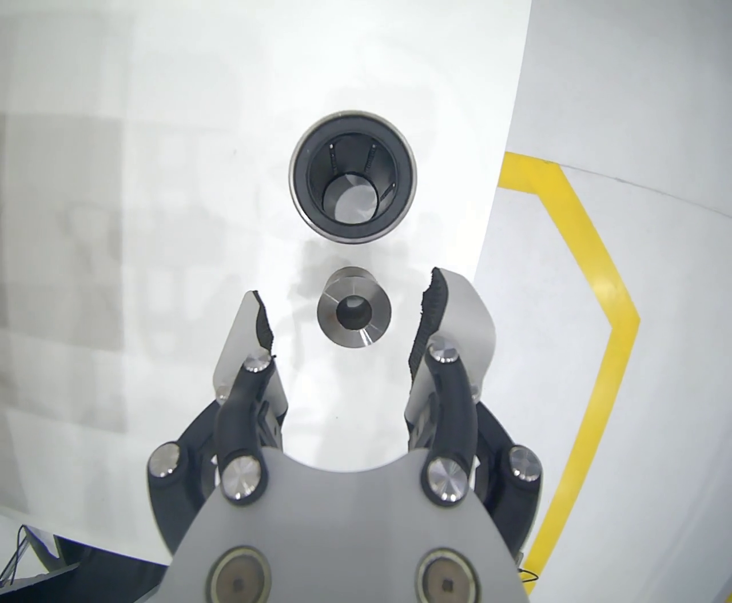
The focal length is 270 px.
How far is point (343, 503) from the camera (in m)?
0.054
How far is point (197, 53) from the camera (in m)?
0.158
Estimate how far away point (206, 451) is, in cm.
7.6
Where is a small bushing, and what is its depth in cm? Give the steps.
Pixel: (355, 313)
Opposite edges: (328, 280), (378, 339)
Apparent span = √((378 − 328)² + (339 − 280)²) = 77 px
Actual span ≈ 3.9 cm
Distance from the camera = focal length × actual span ÷ apparent span = 270 × 3.9 ÷ 77 = 13.7 cm
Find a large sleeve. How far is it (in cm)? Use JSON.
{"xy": [353, 186], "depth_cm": 17.3}
